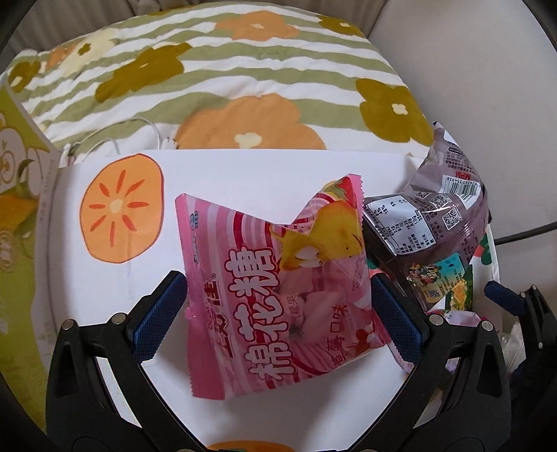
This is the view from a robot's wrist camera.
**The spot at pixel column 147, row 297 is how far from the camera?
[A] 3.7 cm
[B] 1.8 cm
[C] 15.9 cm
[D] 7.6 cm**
D

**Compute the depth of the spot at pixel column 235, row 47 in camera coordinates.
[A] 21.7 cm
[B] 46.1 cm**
B

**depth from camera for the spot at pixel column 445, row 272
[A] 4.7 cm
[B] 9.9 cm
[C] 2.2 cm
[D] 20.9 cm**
B

